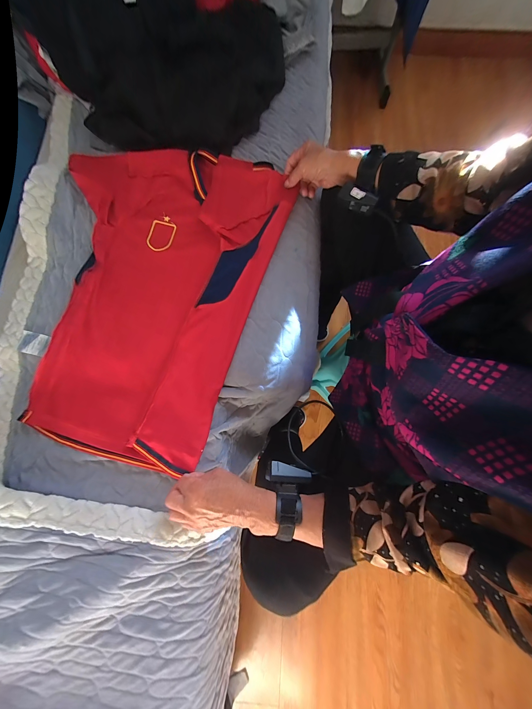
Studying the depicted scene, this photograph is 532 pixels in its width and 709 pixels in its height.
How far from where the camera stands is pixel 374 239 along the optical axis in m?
0.466

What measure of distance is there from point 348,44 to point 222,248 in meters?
1.220

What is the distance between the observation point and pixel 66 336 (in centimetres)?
44.0

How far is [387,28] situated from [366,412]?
165.2 centimetres

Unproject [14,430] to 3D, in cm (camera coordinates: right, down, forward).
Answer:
(-45.9, 13.9, 42.9)

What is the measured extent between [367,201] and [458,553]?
48.1 centimetres

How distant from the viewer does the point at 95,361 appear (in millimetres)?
436

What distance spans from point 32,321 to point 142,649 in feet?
1.933

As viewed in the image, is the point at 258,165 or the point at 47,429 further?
the point at 258,165

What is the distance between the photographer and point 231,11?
0.464m

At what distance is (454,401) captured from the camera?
21.1cm

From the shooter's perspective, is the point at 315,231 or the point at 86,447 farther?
the point at 315,231

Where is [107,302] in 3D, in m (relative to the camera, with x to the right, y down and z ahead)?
(-0.301, -0.098, 0.445)

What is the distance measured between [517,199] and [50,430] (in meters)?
0.704

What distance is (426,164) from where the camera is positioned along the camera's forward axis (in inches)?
13.78

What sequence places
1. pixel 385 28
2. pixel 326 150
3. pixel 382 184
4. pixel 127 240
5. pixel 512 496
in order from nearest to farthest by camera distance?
pixel 512 496
pixel 382 184
pixel 326 150
pixel 127 240
pixel 385 28

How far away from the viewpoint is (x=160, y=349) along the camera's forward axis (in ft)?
1.462

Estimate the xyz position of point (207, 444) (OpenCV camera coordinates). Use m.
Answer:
(-0.108, 0.168, 0.438)

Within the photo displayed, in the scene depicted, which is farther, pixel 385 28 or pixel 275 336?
pixel 385 28

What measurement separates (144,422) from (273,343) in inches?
10.54

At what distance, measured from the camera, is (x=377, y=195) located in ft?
1.309

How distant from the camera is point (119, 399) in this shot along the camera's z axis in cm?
42.7

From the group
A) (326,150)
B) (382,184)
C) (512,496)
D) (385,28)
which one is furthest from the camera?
(385,28)
